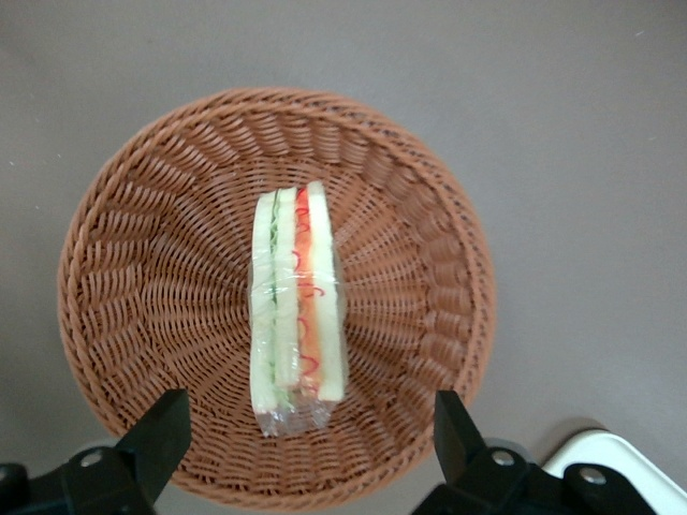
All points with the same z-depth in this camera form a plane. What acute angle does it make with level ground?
Approx. 7°

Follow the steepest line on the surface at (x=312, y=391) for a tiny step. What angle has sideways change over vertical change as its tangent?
Approx. 76°

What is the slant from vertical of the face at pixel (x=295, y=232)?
Approx. 49°

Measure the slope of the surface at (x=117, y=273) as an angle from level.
Approx. 61°

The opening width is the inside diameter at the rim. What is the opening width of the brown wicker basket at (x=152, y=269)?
Approx. 27.3 cm

